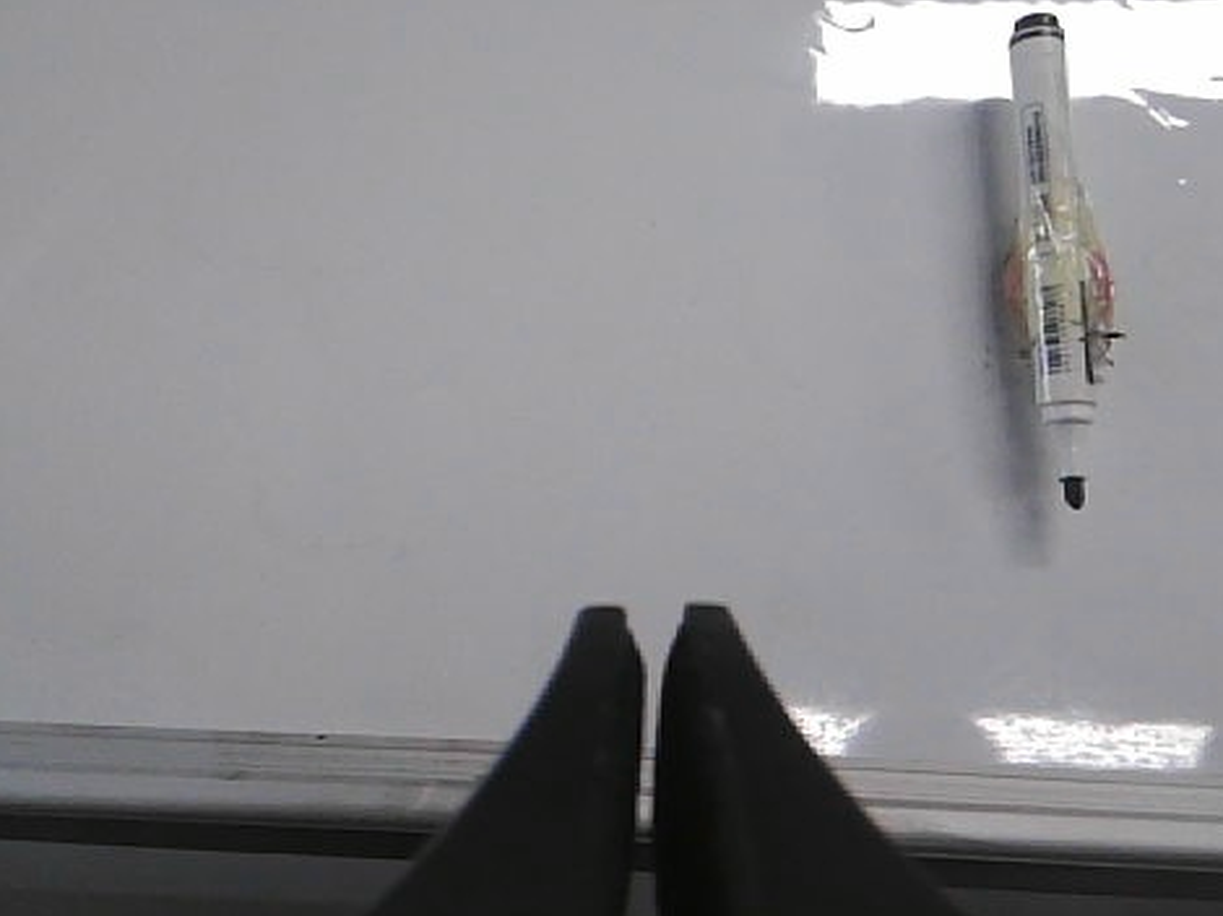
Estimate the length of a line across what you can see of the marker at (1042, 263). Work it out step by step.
True size: about 2.4 cm
Edge pixels: (1010, 270), (1102, 252)
Apparent size = sqrt((1102 - 1010)^2 + (270 - 252)^2) = 94 px
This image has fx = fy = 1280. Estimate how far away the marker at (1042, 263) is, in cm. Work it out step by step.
Depth = focal length * true size / apparent size = 1280 * 2.4 / 94 = 32.7 cm
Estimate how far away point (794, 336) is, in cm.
35.3
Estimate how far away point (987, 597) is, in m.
0.33
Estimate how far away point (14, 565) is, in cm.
32.7
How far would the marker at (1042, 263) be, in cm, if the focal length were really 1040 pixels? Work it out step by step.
Depth = focal length * true size / apparent size = 1040 * 2.4 / 94 = 26.6 cm
